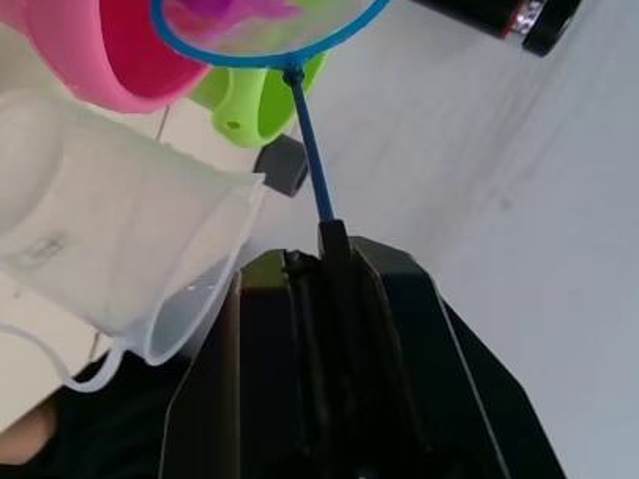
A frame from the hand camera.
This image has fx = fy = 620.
<question>How far back from the lens is pixel (538, 178) (centimetres)? Answer in JSON.</question>
<answer>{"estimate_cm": 68.8}</answer>
<question>How far back from the lens is pixel (7, 152) (centimetres)? Answer in JSON.</question>
<answer>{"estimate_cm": 24.2}</answer>
<question>How far back from the lens is pixel (98, 186) (centimetres)? Answer in JSON.</question>
<answer>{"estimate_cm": 24.4}</answer>
<question>How far back from the lens is pixel (521, 37) (centimetres)? Answer in JSON.</question>
<answer>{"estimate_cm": 54.0}</answer>
<question>How far back from the lens is pixel (437, 196) (centimetres)? Answer in JSON.</question>
<answer>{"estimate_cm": 70.6}</answer>
<question>How far back from the lens is pixel (60, 207) (centimetres)? Answer in JSON.</question>
<answer>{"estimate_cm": 24.5}</answer>
